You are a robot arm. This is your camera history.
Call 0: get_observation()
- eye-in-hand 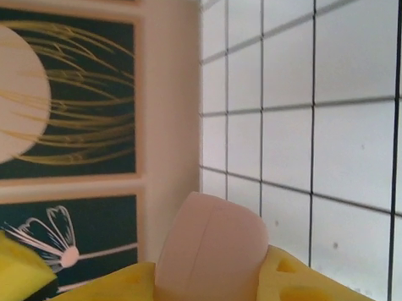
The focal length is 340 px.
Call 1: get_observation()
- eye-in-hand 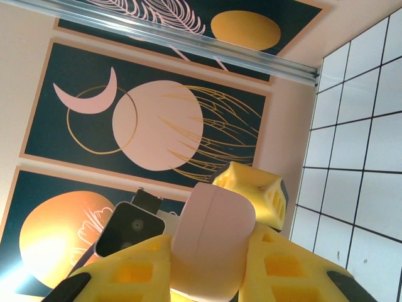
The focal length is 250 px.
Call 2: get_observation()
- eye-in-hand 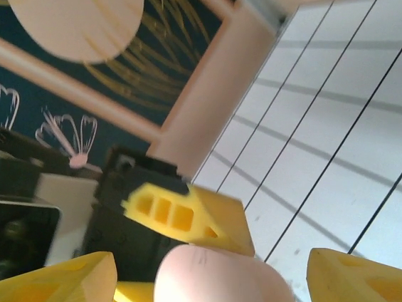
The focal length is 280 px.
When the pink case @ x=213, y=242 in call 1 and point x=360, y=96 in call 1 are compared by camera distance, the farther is point x=360, y=96 in call 1.
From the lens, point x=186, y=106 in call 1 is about 71 centimeters away.
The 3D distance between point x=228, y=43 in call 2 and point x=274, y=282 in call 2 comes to 71 centimeters.
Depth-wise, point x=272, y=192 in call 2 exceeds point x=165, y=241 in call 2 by 33 centimeters.
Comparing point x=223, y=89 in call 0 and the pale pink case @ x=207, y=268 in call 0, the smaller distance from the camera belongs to the pale pink case @ x=207, y=268 in call 0.
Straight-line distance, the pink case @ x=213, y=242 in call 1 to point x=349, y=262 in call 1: 48 centimeters.
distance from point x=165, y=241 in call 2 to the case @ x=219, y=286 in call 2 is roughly 9 centimeters
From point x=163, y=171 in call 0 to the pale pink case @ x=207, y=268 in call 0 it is 64 centimeters.
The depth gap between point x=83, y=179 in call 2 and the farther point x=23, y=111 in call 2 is 41 centimeters.
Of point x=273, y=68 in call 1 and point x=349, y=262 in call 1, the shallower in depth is point x=349, y=262 in call 1.
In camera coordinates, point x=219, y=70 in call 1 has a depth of 72 centimeters.
